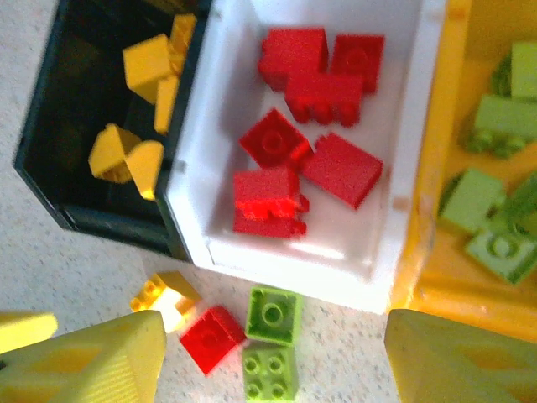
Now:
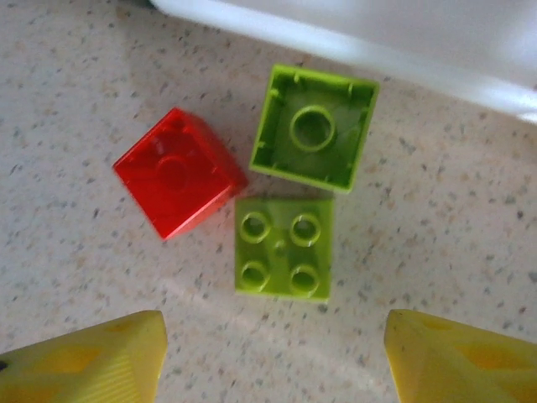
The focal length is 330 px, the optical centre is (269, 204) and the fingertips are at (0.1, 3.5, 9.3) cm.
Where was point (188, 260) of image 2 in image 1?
[219, 384]
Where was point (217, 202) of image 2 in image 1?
[231, 353]
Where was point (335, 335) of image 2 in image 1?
out of view
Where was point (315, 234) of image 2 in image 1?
[280, 367]
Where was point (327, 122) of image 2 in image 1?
[278, 311]
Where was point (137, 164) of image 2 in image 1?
[191, 335]
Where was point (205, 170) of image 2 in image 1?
[225, 337]
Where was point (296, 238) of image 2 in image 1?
[271, 369]
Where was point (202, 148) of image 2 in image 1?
[222, 326]
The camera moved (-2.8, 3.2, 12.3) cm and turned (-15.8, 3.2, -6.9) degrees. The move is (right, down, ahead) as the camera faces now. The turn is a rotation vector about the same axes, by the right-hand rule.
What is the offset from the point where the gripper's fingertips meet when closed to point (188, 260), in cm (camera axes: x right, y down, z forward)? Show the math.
Same point in image 1: (219, 384)
Lens distortion: small, but the point shifts too little to triangulate reliably
Estimated depth ≈ 13.5 cm
Right of the camera = (x − centre x) × depth / focal length = (188 − 269) × 13.5 / 330 = -3.3 cm
Down from the camera = (y − centre y) × depth / focal length = (260 − 204) × 13.5 / 330 = 2.3 cm
From the fingertips = (right, down, depth) − fingertips = (-3.3, 2.3, 13.5) − (0.1, 3.5, 9.3) = (-3.4, -1.2, 4.2) cm
Between the fingers? no
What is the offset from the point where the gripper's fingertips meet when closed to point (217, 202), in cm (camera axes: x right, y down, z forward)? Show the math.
Same point in image 1: (231, 353)
Lens distortion: small
With the camera's turn undone = (231, 353) rotated by (15.8, -3.2, 6.9) degrees = (205, 248)
Parallax in y = 248 − 202 = 46 px
Pixels from centre = 248 − 204 = 44 px
Depth = (focal length × move down − pixels from centre × move ahead) / parallax = (330 × 3.2 − 44 × 12.3) / 46 = (1056 − 541.2) / 46 = 514.8 / 46 = 11.2 cm
Right of the camera = (x − centre x) × depth / focal length = (217 − 269) × 11.2 / 330 = -1.8 cm
Down from the camera = (y − centre y) × depth / focal length = (202 − 204) × 11.2 / 330 = -0.1 cm
From the fingertips = (right, down, depth) − fingertips = (-1.8, -0.1, 11.2) − (0.1, 3.5, 9.3) = (-1.9, -3.6, 1.9) cm
Between the fingers? no
